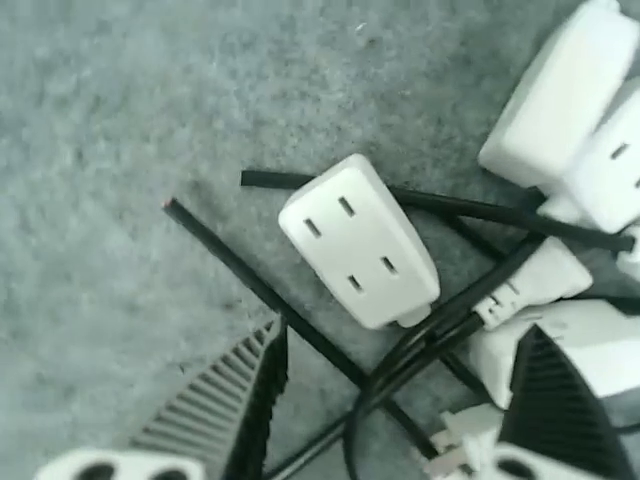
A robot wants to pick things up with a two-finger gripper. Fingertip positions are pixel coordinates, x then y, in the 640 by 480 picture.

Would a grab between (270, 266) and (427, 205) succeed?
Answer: Yes

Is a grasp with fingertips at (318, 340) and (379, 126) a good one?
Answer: Yes

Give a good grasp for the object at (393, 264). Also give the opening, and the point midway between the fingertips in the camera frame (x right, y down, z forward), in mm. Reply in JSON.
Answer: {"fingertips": [[288, 292], [418, 190]], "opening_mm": 57, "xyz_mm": [12, 0, 154]}

